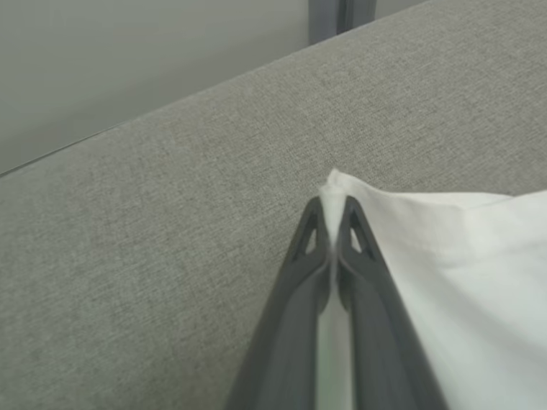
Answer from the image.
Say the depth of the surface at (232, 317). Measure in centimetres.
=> 14.6
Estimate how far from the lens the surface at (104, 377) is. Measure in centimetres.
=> 14.7
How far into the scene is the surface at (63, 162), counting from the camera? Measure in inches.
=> 8.0
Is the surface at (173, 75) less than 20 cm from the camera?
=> no
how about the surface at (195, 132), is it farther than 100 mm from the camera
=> yes
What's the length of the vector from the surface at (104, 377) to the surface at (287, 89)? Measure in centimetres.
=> 15.3
